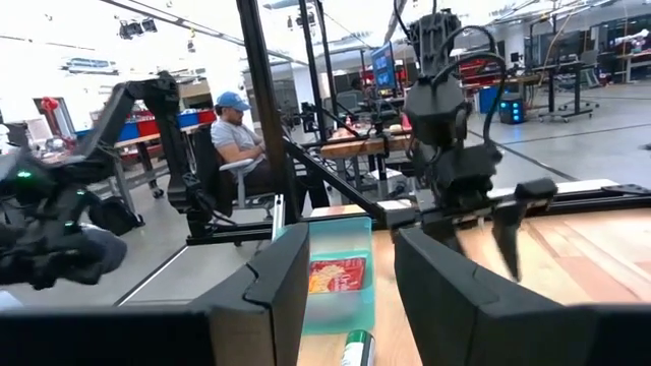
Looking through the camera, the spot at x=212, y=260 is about 272 cm away.
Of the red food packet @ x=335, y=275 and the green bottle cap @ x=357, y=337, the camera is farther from the red food packet.
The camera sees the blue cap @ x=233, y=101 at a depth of 259 cm.
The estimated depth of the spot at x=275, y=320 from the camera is 6 cm.
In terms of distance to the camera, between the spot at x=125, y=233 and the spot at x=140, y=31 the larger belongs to the spot at x=140, y=31.
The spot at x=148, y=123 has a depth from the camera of 433 cm.
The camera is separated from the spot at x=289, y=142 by 73 cm.
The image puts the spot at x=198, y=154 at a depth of 256 cm.
